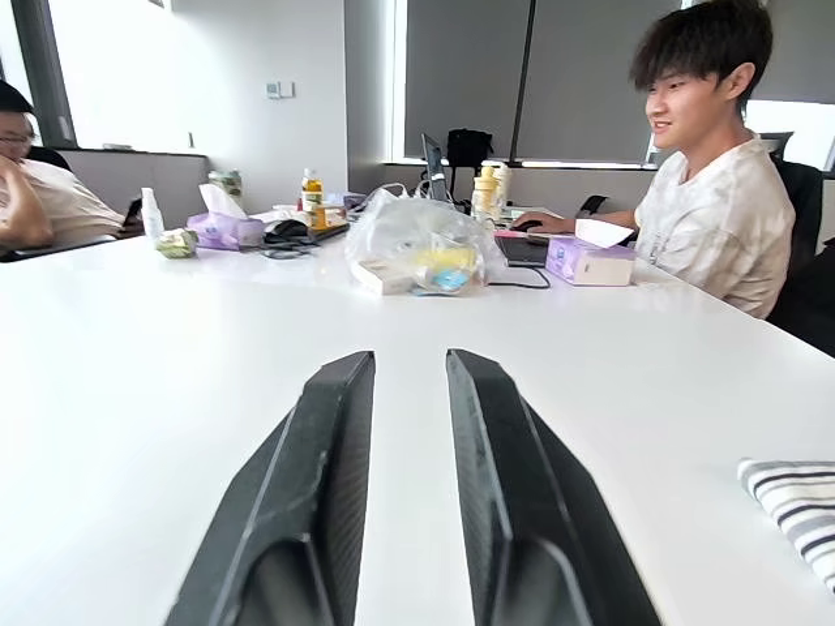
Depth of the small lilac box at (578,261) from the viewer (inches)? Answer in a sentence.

The small lilac box at (578,261) appears at a camera distance of 26.7 in.

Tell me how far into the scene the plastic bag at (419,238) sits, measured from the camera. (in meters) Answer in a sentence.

Measured from the camera, the plastic bag at (419,238) is 0.644 m away.

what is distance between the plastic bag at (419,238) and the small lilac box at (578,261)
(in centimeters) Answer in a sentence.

In the real scene, the plastic bag at (419,238) and the small lilac box at (578,261) are separated by 27.6 cm, point to point.

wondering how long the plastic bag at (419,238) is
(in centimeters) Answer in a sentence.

The longest measurement of the plastic bag at (419,238) is around 24.6 cm.

